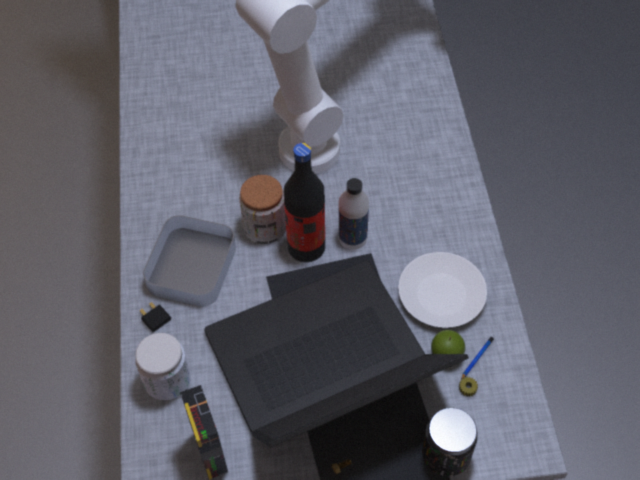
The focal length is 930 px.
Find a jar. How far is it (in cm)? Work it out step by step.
Position in the image: (262, 209)
Edge pixels: (259, 175), (264, 243)
Apparent size = sqrt((264 - 259)^2 + (243 - 175)^2) = 68 px
Real size ≈ 13.9 cm
Distance from the camera = focal length * real size / apparent size = 930 * 13.9 / 68 = 190.1 cm
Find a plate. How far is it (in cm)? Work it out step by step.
Position in the image: (442, 289)
Edge pixels: (399, 289), (486, 289)
Apparent size = 486 - 399 = 87 px
Real size ≈ 16.6 cm
Distance from the camera = focal length * real size / apparent size = 930 * 16.6 / 87 = 177.4 cm
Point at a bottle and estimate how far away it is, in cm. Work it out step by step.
Position in the image: (304, 209)
Edge pixels: (284, 202), (324, 202)
Apparent size = 324 - 284 = 40 px
Real size ≈ 7.3 cm
Distance from the camera = focal length * real size / apparent size = 930 * 7.3 / 40 = 169.7 cm
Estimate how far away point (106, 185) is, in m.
2.919
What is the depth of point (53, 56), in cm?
324.5
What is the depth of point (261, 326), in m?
1.736
